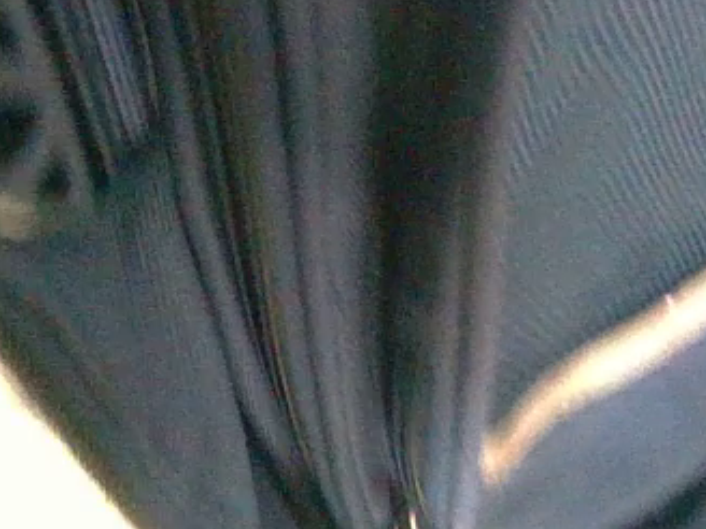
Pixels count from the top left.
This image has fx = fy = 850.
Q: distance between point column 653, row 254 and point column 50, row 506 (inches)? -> 5 in
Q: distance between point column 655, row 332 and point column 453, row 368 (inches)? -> 2 in
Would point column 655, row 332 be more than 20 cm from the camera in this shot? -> No
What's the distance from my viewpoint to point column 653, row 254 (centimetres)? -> 16 cm
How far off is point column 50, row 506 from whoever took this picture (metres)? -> 0.18 m
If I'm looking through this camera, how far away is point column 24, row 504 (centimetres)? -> 18 cm
